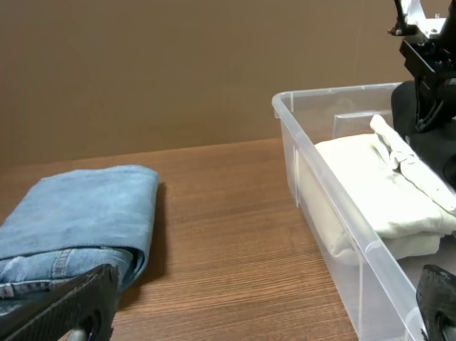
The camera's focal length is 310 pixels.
Depth to the white garment near (400, 158), please. Give it in cm.
~35.8cm
Depth to the container near (325, 113), please. Give it in cm.
~44.6cm
Depth to the denim near (77, 226), please. Give it in cm.
~33.1cm
Would the gripper have to move left or right to meet the denim near (77, 226)?
left
right of the claw: the container near (325, 113)? Yes or no?
yes
Tell me if the white garment near (400, 158) is further right than the fingers. Yes or no?
yes
